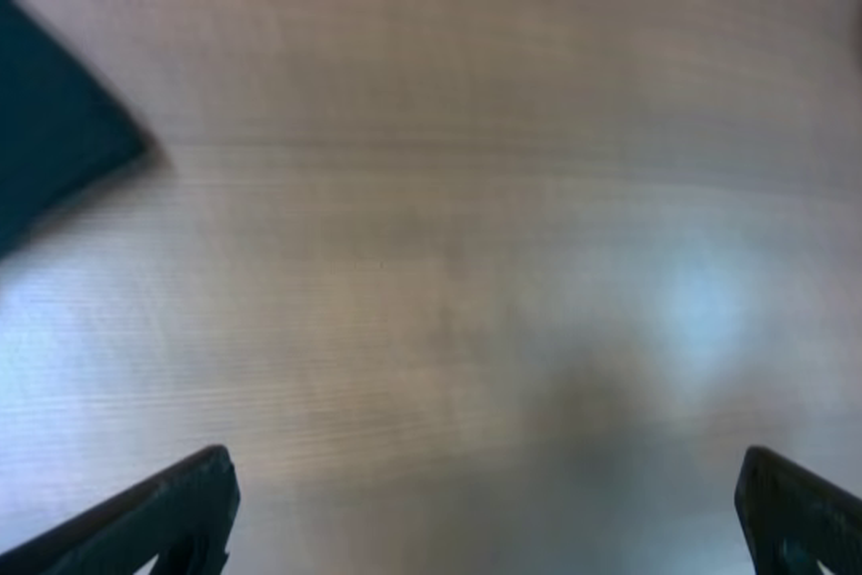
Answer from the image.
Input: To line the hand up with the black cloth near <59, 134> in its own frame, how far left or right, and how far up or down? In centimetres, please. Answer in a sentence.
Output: To line the gripper up with the black cloth near <59, 134> in its own frame, it should move 16.0 centimetres left and 4.0 centimetres up.
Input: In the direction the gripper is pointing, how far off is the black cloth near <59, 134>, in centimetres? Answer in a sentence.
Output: The approach-axis offset between the TCP and the black cloth near <59, 134> is 12.5 centimetres.
